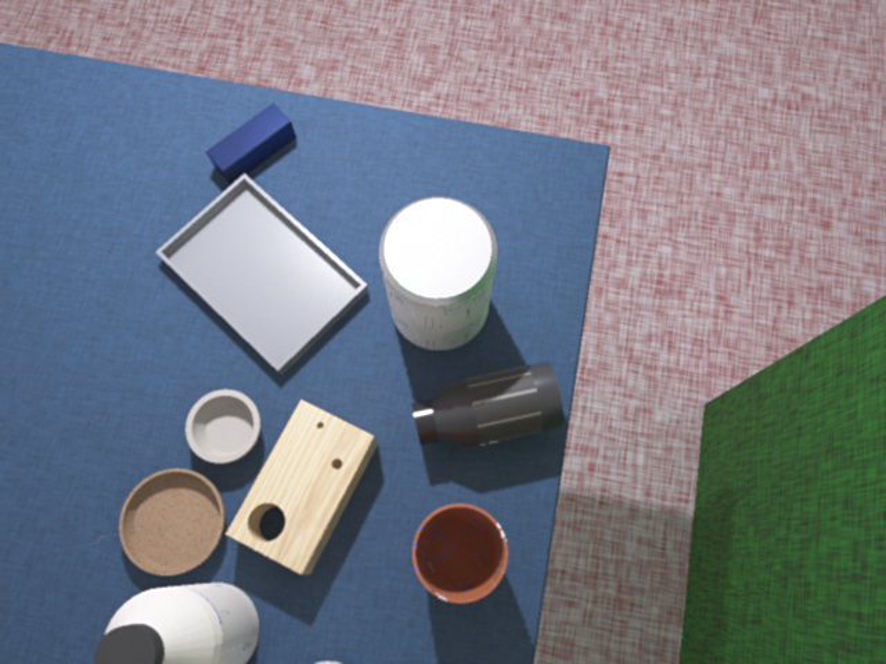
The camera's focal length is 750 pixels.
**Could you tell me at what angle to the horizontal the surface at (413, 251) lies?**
Around 0 deg.

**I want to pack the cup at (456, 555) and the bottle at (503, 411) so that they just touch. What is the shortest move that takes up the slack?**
Around 4 cm.

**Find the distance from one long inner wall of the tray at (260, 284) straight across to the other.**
Around 9 cm.

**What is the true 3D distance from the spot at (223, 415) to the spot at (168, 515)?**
Around 8 cm.

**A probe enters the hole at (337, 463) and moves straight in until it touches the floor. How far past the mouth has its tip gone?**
Around 1 cm.

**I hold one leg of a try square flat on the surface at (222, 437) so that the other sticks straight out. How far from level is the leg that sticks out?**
Around 90 deg.

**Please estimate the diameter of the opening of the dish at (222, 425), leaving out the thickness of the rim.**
Around 4 cm.

